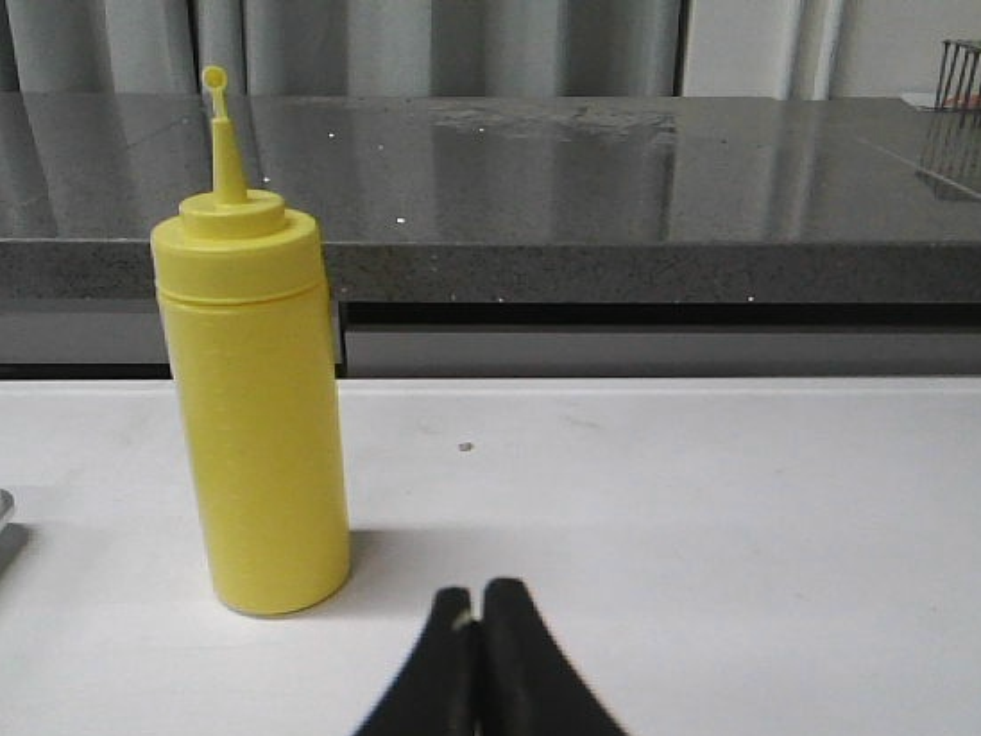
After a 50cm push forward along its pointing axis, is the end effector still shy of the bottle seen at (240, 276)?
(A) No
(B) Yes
A
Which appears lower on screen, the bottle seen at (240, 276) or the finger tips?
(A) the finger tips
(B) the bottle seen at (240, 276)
A
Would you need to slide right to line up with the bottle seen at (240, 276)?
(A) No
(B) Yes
A
